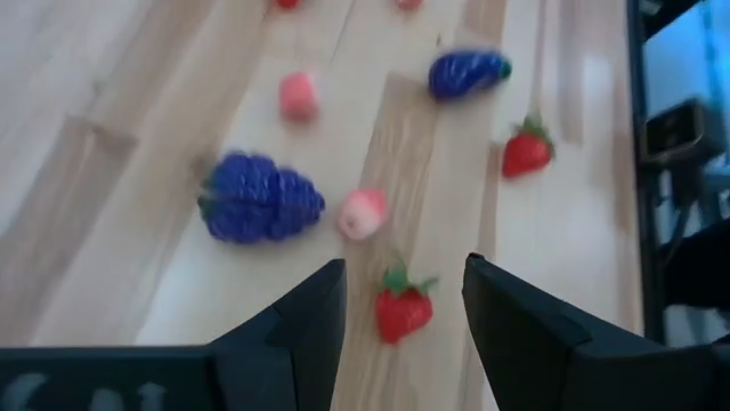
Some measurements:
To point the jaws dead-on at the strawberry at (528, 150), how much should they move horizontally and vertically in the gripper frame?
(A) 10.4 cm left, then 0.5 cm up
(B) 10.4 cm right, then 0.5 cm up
B

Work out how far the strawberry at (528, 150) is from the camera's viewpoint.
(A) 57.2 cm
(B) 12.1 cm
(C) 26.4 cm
C

